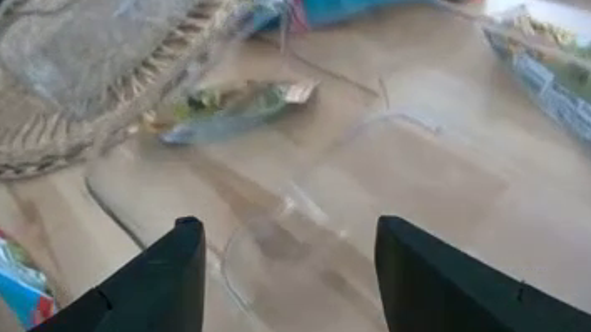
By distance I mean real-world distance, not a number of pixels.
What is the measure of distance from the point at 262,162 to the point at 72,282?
0.143m

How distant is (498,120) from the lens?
0.979 feet

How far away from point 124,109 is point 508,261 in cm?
29.3

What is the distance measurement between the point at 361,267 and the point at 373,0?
0.589ft

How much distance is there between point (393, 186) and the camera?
298 mm

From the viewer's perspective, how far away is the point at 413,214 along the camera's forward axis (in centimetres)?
28.5

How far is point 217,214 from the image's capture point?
0.329 meters

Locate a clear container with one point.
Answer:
(421, 191)

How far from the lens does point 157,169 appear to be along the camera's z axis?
0.370 meters

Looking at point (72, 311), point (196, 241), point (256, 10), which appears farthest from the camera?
point (256, 10)

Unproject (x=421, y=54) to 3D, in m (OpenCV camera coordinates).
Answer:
(0.077, -0.070, 0.345)

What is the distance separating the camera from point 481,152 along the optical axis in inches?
11.47

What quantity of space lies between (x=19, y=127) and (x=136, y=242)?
19.9 centimetres

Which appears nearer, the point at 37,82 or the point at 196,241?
the point at 196,241

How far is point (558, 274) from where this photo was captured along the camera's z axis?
0.244 metres

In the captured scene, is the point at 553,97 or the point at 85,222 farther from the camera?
the point at 85,222

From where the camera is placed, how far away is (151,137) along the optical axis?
0.391 m

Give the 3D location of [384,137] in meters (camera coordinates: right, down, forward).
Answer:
(0.050, -0.017, 0.318)
